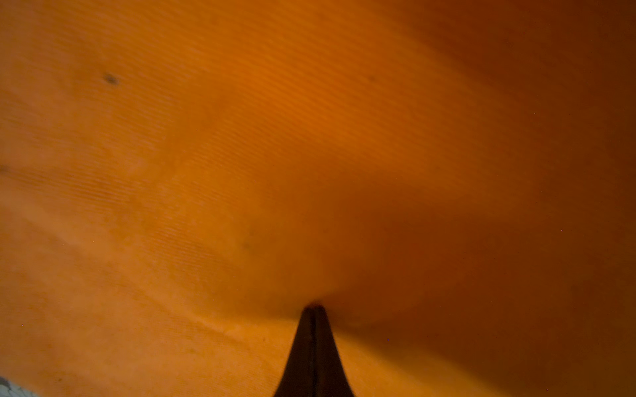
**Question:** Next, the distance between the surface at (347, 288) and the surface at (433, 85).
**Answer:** About 71 mm

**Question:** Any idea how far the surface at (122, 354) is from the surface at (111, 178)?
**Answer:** About 90 mm

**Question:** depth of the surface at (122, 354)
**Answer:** About 112 mm

